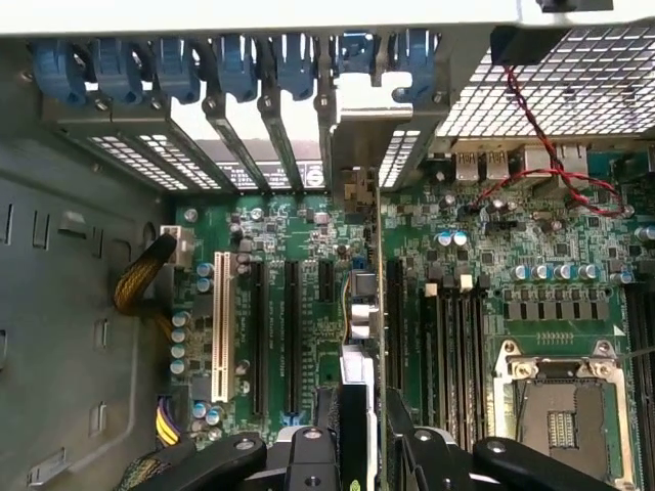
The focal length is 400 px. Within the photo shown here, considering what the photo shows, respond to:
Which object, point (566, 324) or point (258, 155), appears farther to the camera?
point (566, 324)

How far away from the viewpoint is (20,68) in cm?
13.6

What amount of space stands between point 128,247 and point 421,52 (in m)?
0.17

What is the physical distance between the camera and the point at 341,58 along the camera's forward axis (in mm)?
137

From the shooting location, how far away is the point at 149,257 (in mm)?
187

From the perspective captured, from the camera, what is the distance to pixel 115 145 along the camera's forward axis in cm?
17.0

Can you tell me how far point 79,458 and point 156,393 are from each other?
68mm

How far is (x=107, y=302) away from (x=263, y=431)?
11.5 centimetres

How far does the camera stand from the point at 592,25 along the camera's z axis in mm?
104

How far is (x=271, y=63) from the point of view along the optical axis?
0.455 ft

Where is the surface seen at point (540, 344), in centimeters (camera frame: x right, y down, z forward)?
(12.8, 5.6, 23.9)

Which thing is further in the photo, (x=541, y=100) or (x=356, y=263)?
(x=356, y=263)

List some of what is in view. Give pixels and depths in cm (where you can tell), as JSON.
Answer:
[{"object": "gpu", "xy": [355, 384]}, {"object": "motherboard", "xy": [491, 256], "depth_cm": 24.5}]

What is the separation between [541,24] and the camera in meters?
0.10

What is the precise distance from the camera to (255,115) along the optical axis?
0.15 meters

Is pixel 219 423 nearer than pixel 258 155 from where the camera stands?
No

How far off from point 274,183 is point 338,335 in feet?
0.32

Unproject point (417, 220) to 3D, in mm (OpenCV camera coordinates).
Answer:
(56, -18, 250)
